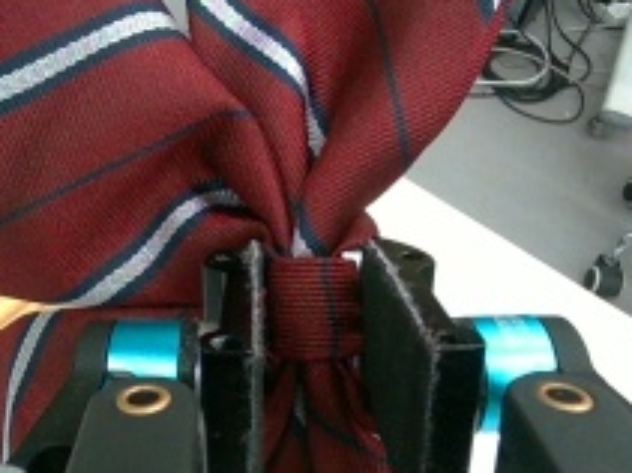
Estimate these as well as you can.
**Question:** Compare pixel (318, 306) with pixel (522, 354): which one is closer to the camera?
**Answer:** In the comparison between pixel (318, 306) and pixel (522, 354), the closer to the camera is pixel (522, 354).

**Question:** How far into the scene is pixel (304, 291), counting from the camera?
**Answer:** Pixel (304, 291) lies at roughly 10.4 centimeters from the camera.

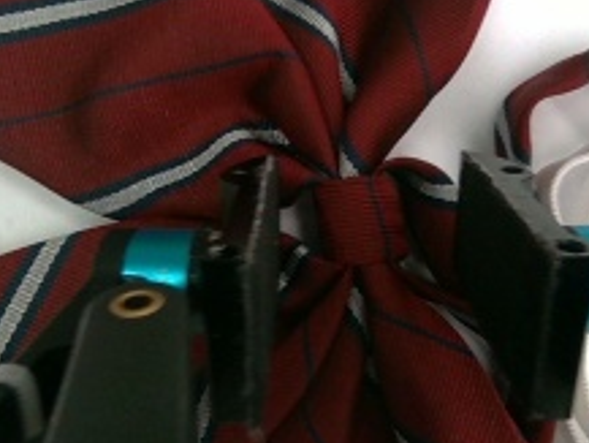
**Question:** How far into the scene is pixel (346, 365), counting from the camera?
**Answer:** Pixel (346, 365) lies at roughly 9.3 centimeters from the camera.

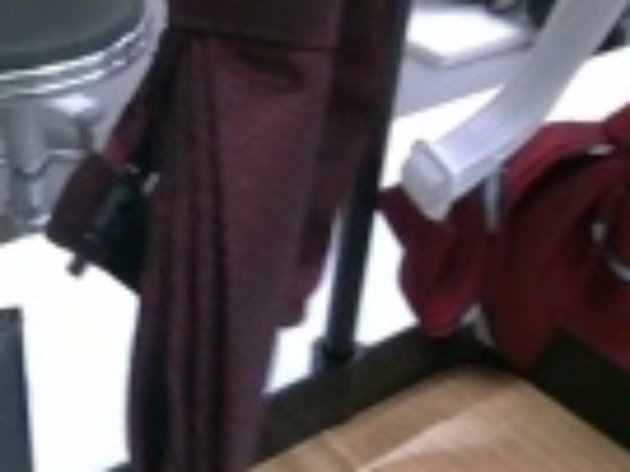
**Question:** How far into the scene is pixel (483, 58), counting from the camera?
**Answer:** Pixel (483, 58) lies at roughly 221.6 centimeters from the camera.

